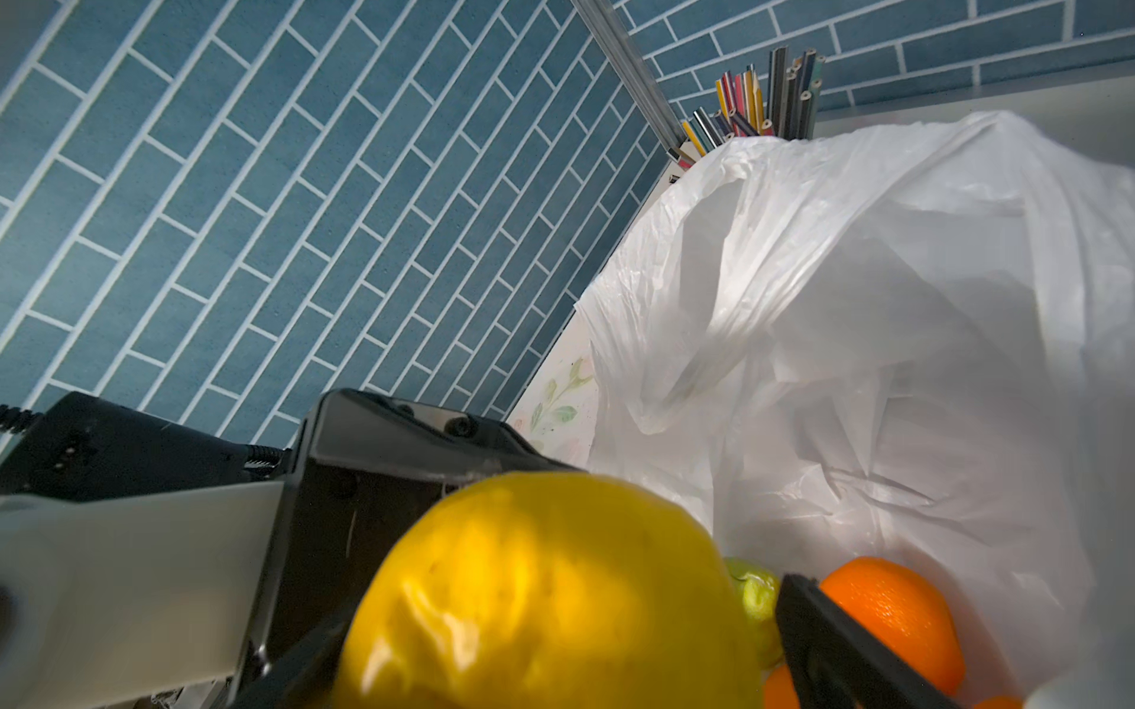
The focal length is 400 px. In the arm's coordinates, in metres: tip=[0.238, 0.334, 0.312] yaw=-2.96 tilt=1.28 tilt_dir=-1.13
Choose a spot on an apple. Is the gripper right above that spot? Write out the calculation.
Apple: at (540, 595)
Where the gripper would land: (861, 688)
Error right in the picture ≈ 0.019 m, after correcting for the viewing angle (in raw pixels, the point is left of the landing spot)
Error up in the picture ≈ -0.008 m, after correcting for the viewing angle (in raw pixels, the point is above the landing spot)
Picture right, in the arm's axes = (cos(yaw), sin(yaw)) = (cos(-2.96), sin(-2.96)) = (-0.984, -0.181)
Picture up, in the arm's axes = (-sin(yaw), cos(yaw)) = (0.181, -0.984)
Move = error right × picture right + error up × picture up = 0.019 × (-0.984, -0.181) + (-0.008) × (0.181, -0.984) = (-0.020, 0.004) m
New position = tip + move = (0.238, 0.334) + (-0.020, 0.004) = (0.218, 0.338) m
Distance to move = √((-0.020)² + 0.004²) = 0.02040 m
Lined up (within 0.02 m)? 0.02040 ≥ 0.02, so no
